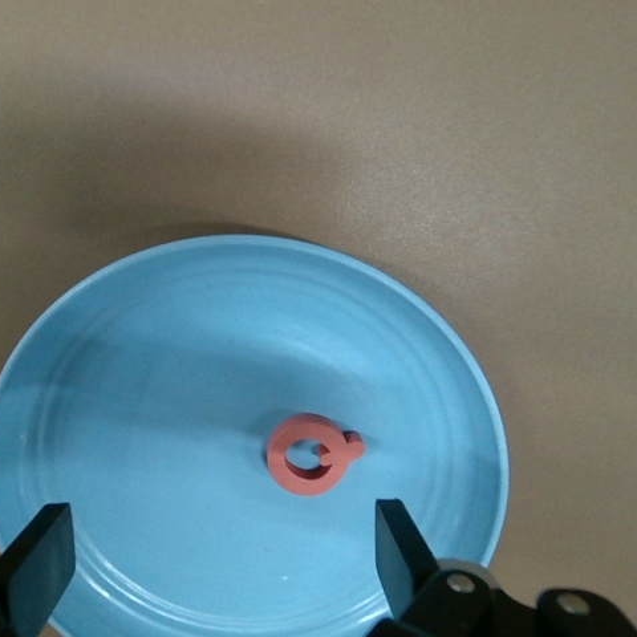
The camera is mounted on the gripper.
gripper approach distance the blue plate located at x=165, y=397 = 4.3 cm
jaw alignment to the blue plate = Left: 2.6 cm, up: 2.5 cm
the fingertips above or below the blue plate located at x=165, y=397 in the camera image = Below
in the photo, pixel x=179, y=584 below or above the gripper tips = Below
